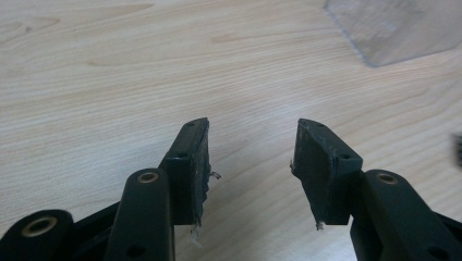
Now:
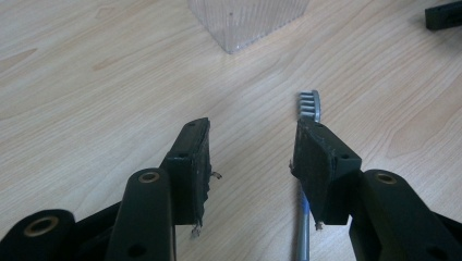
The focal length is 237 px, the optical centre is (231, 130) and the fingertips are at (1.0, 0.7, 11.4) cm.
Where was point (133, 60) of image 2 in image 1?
[258, 43]
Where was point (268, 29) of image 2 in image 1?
[415, 54]
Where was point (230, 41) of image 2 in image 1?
[373, 56]
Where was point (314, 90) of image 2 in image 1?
out of view
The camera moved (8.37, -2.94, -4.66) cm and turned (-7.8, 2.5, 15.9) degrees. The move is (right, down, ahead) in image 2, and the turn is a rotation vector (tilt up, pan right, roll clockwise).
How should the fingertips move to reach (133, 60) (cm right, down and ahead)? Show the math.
Same point in image 1: (258, 43)
Lens distortion: small
Without the rotation = (258, 43) rotated by (7.8, -2.5, -15.9) degrees = (218, 2)
Shift in x = 218 - 133 = 85 px
Pixels from centre = 218 - 231 = -13 px
Depth = (focal length · move right - pixels from centre · move ahead) / shift = (237 · 8.37 - (-13) · (-4.66)) / 85 = (1983.69 - 60.58) / 85 = 1923.11 / 85 = 22.6 cm
Right of the camera = (x - centre x) · depth / focal length = (133 - 231) · 22.6 / 237 = -9.3 cm
Down from the camera = (y - centre y) · depth / focal length = (60 - 130) · 22.6 / 237 = -6.7 cm
From the fingertips = (right, down, depth) - fingertips = (-9.3, -6.7, 22.6) - (1.0, 0.7, 11.4) = (-10.3, -7.4, 11.2) cm
Between the fingers? no
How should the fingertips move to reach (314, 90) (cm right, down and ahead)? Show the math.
Same point in image 1: out of view, so can't triangulate
Estimated depth ≈ 20.8 cm
Right of the camera = (x - centre x) · depth / focal length = (314 - 231) · 20.8 / 237 = 7.3 cm
Down from the camera = (y - centre y) · depth / focal length = (90 - 130) · 20.8 / 237 = -3.5 cm
From the fingertips = (right, down, depth) - fingertips = (7.3, -3.5, 20.8) - (1.0, 0.7, 11.4) = (6.3, -4.2, 9.4) cm
Between the fingers? no
